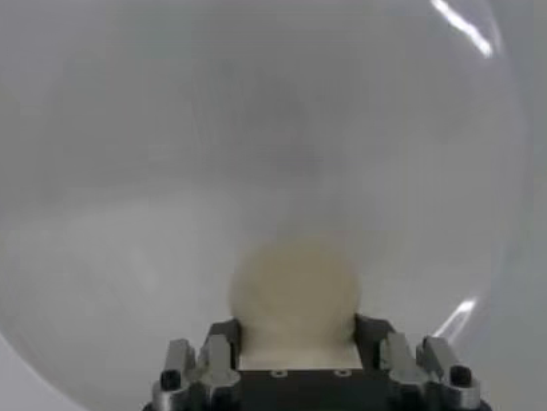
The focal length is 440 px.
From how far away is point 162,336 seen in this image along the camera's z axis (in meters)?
0.25

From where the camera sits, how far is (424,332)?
0.936 ft

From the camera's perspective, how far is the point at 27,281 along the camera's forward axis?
0.736 feet

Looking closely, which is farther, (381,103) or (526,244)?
(526,244)

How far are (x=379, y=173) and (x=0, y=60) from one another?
206mm

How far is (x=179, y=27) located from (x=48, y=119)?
0.08 m

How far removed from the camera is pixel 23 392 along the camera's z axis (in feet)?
0.76

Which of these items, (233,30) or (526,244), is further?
(526,244)

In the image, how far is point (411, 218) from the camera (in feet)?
0.91

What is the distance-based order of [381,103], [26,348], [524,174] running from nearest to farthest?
[26,348] → [381,103] → [524,174]

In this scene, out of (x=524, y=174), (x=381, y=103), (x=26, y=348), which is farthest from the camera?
(x=524, y=174)

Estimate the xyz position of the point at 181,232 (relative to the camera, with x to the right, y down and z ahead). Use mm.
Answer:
(-51, 15, 244)

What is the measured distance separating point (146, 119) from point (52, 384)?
0.15 m

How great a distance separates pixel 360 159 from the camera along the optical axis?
266 mm

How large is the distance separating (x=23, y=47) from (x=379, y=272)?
0.23 m

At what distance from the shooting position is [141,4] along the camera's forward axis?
0.23m

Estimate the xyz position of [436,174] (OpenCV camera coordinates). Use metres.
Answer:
(0.103, -0.019, 0.277)

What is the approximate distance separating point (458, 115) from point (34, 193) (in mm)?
245

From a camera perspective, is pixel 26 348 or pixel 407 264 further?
pixel 407 264

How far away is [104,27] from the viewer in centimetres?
22.6

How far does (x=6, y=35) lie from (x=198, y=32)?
0.09 m

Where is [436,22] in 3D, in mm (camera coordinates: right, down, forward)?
(96, -107, 261)

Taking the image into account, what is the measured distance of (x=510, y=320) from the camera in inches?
12.09
